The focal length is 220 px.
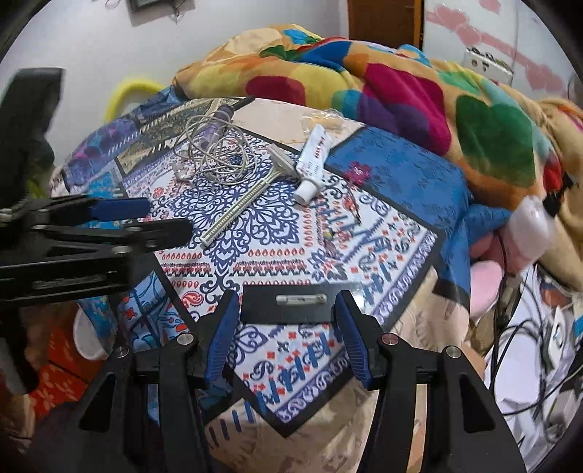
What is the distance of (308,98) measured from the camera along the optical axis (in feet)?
1.063

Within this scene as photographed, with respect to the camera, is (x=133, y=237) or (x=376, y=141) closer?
(x=133, y=237)

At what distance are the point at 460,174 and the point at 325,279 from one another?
196 millimetres

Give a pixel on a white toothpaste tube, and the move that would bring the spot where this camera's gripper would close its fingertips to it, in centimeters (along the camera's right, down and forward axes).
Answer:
(312, 160), offset (2.4, -10.7, 5.8)

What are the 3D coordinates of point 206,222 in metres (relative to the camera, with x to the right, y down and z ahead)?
(-0.066, -0.016, 0.180)

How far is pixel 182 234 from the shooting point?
13.4 cm

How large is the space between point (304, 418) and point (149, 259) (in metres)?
0.166

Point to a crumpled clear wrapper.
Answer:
(324,116)

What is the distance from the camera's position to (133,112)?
17.28 inches

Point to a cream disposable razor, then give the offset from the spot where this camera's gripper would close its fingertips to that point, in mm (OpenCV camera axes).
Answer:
[248,196], offset (-31, -73, 52)

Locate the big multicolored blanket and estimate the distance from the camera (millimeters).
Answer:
[401, 91], 238 millimeters

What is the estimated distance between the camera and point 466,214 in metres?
0.174

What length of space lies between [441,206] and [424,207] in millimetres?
19

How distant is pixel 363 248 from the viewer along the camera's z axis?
0.487 feet

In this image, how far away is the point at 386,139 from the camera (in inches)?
8.58

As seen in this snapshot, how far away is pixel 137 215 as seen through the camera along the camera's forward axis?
0.544ft

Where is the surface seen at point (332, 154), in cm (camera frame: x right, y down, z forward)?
(4.8, -8.7, 21.1)

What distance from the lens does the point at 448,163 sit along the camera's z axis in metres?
0.191

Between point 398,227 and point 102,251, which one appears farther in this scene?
point 398,227

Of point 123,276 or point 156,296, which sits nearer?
point 123,276
